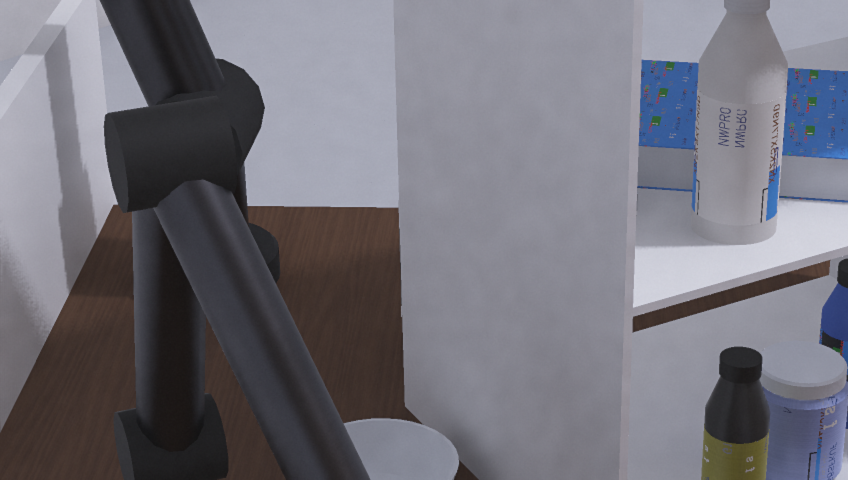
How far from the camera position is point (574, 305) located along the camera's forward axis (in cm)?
126.0

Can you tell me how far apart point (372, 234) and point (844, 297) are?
54.3cm

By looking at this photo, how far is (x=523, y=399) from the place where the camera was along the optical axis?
53.60 inches

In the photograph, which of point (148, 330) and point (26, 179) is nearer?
point (148, 330)

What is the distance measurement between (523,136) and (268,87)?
8.855 ft

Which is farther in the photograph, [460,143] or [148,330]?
[460,143]

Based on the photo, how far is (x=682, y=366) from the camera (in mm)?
1599

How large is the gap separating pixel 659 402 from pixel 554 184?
36.2 centimetres

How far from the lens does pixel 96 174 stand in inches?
72.94

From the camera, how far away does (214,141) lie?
110.5cm

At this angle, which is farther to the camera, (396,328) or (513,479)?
(396,328)

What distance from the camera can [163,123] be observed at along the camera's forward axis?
1.102 meters

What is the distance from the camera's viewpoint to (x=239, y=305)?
1.113 metres

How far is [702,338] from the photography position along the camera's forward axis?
1.641 metres

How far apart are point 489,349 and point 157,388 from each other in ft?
0.899

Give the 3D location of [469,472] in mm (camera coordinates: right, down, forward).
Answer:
(36, 183, 1473)

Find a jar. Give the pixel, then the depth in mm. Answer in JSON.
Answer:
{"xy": [804, 410], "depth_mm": 1393}

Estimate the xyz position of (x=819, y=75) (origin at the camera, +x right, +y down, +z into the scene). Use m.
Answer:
(0.309, -0.128, 1.464)
